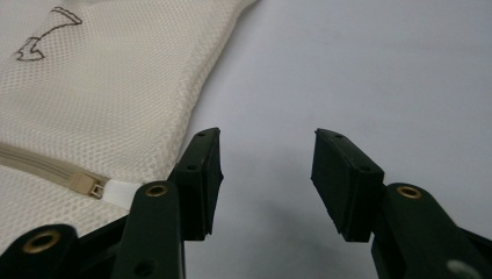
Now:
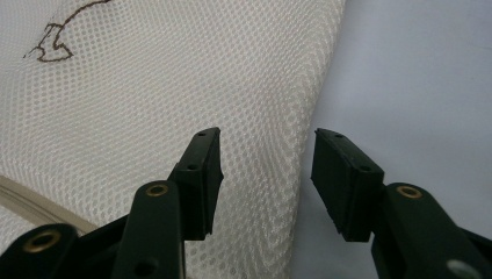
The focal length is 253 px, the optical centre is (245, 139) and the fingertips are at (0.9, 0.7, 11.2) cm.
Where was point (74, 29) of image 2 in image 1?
[48, 40]
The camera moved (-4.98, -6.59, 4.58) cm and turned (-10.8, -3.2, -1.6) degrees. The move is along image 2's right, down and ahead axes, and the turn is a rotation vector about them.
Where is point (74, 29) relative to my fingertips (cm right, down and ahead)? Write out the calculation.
Match in image 1: (48, 40)
Lens distortion: small
Corrected for the turn = (48, 40) rotated by (10.8, 3.2, 1.6) degrees = (56, -20)
Shift in y = -20 - 29 = -49 px
Pixels from centre = -20 - 139 = -159 px
Depth = (focal length · move down - pixels from centre · move ahead) / shift = (253 · (-6.59) - (-159) · 4.58) / (-49) = (-1667.27 - (-728.22)) / (-49) = -939.05 / (-49) = 19.2 cm
Right of the camera = (x - centre x) · depth / focal length = (74 - 245) · 19.2 / 253 = -13.0 cm
Down from the camera = (y - centre y) · depth / focal length = (29 - 139) · 19.2 / 253 = -8.3 cm
From the fingertips = (right, down, depth) - fingertips = (-13.0, -8.3, 19.2) - (0.9, 0.7, 11.2) = (-13.9, -9.0, 8.0) cm
Between the fingers? no
